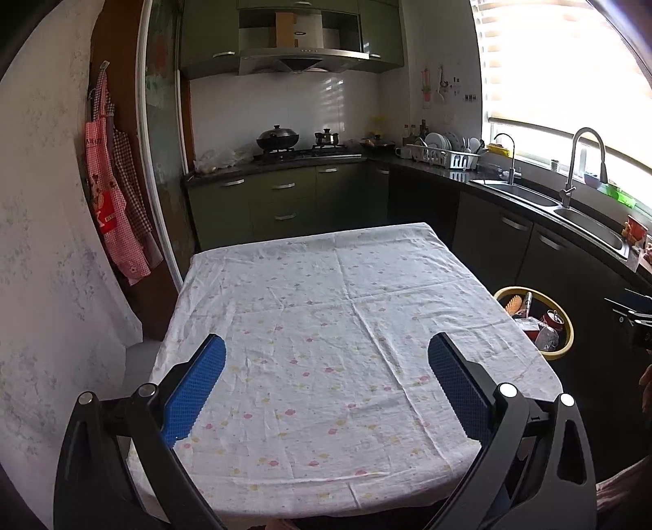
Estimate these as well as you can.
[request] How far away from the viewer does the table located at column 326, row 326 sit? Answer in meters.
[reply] 0.370 meters
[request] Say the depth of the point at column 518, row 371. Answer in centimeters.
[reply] 25.2 centimeters
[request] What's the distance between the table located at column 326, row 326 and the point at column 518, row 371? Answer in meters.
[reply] 0.304 meters
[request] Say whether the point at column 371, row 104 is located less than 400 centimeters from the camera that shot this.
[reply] yep
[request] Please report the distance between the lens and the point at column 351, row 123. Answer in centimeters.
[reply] 197.5 centimeters
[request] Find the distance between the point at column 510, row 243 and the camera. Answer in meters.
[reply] 0.768 meters
